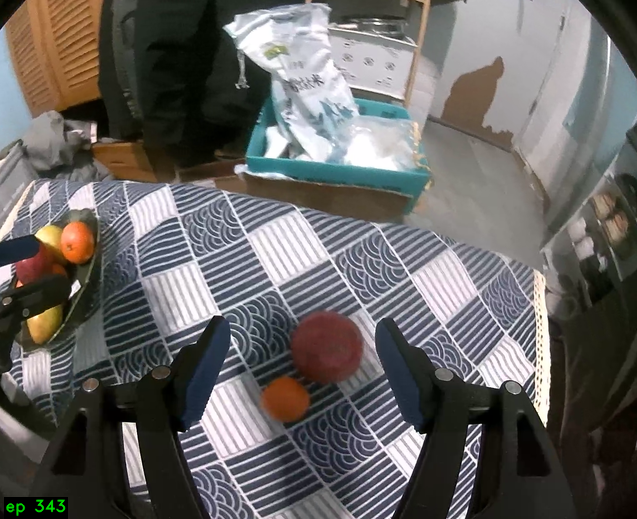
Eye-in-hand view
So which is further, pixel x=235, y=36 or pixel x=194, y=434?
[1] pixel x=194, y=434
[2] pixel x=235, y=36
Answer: [2] pixel x=235, y=36
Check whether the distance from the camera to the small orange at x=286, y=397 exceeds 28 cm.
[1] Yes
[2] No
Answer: [2] No
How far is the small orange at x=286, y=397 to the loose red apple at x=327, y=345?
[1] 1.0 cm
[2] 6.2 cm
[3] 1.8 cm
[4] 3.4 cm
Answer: [2] 6.2 cm
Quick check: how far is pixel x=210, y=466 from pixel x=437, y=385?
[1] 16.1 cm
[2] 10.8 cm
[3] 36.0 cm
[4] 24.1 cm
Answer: [4] 24.1 cm
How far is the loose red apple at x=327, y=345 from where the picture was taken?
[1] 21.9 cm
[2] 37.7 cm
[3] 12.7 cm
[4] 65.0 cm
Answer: [1] 21.9 cm
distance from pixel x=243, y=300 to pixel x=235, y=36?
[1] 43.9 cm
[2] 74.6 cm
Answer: [1] 43.9 cm
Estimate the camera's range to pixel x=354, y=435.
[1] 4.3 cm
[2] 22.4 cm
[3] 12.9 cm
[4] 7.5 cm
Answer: [2] 22.4 cm
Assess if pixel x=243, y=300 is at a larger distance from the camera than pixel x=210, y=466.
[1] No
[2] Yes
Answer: [2] Yes
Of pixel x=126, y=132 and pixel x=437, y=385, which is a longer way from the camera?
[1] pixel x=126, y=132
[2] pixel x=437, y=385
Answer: [1] pixel x=126, y=132
